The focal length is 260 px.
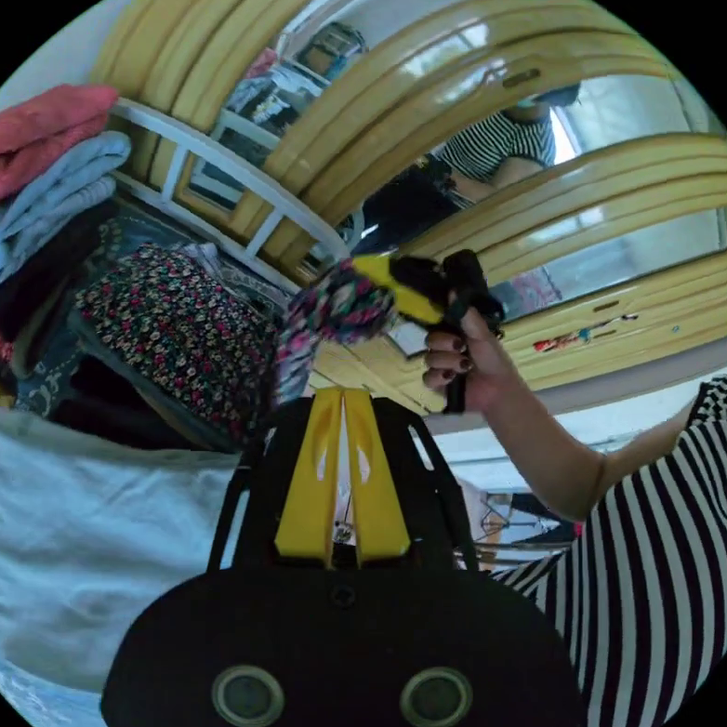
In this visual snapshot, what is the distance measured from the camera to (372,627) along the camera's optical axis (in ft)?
0.112

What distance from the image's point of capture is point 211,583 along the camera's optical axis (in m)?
0.038

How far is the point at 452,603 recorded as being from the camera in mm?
39

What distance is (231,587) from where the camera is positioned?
38mm

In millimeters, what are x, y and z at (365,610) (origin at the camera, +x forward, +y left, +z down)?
(38, -1, 50)

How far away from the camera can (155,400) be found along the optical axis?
0.385 metres

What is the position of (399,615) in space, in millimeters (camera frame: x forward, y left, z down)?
(37, -9, 51)

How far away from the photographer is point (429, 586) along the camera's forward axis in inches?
1.68

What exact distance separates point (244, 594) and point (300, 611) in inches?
0.51

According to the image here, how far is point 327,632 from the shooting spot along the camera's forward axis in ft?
0.107

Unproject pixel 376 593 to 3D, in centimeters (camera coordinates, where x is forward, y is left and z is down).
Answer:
(4.1, -0.4, 4.8)

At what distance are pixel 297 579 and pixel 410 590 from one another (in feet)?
0.082

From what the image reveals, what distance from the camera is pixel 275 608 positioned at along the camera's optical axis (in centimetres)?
3.6

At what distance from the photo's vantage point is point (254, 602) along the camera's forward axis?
1.42 inches

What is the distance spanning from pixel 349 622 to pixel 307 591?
0.037 ft
